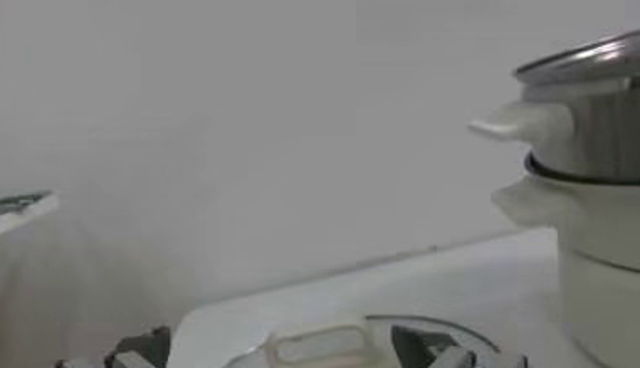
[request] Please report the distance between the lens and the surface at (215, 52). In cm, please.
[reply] About 72.2 cm.
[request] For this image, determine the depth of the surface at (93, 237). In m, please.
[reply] About 0.767 m.
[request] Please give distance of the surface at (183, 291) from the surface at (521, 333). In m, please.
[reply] About 0.465 m.
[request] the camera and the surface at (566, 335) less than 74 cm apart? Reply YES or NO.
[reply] YES.
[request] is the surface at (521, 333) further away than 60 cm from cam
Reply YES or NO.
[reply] NO.
